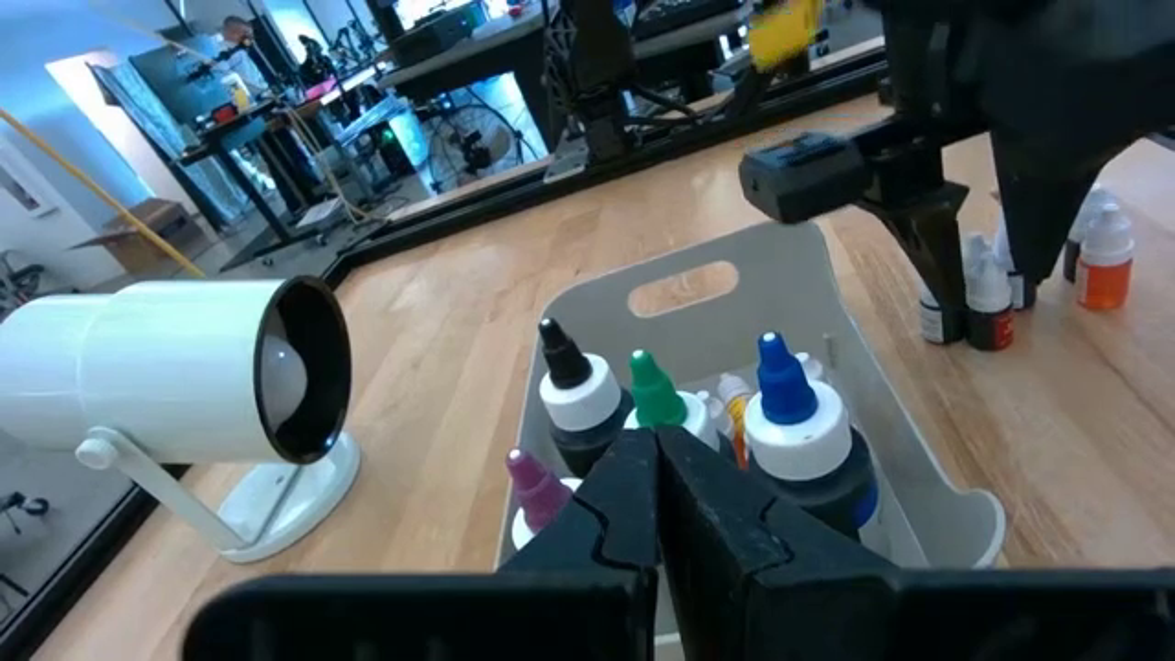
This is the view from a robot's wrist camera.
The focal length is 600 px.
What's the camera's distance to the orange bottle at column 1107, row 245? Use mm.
256 mm
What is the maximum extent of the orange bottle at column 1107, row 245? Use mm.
48 mm
